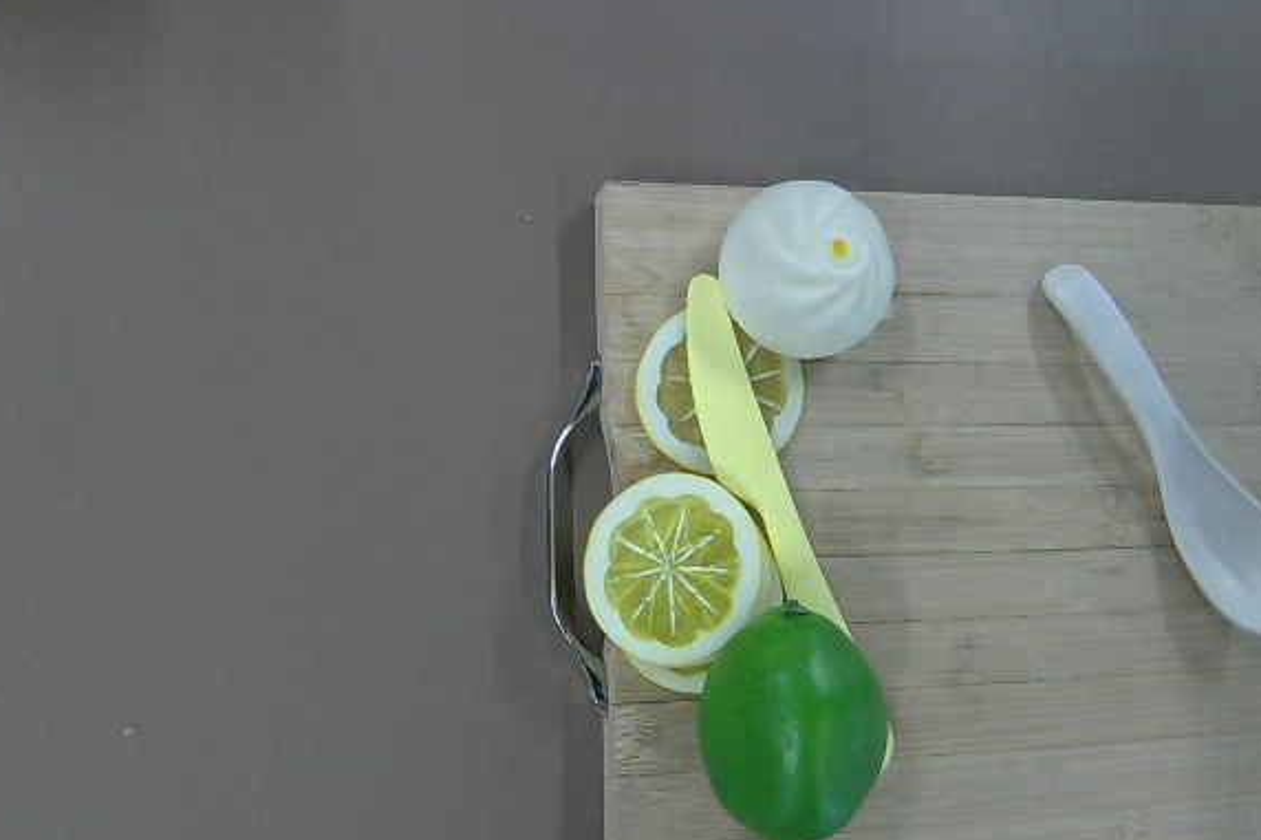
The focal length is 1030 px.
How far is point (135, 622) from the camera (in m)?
0.32
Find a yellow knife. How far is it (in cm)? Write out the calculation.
Pixel: (730, 417)
Edges: (718, 475), (774, 454)
Size in the image = √((774 − 718)² + (475 − 454)²) = 60 px
Actual size ≈ 2.0 cm
Distance = focal length × actual size ÷ size in the image = 1030 × 2.0 ÷ 60 = 34.3 cm
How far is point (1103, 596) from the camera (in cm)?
36.4
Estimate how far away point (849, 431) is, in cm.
35.3
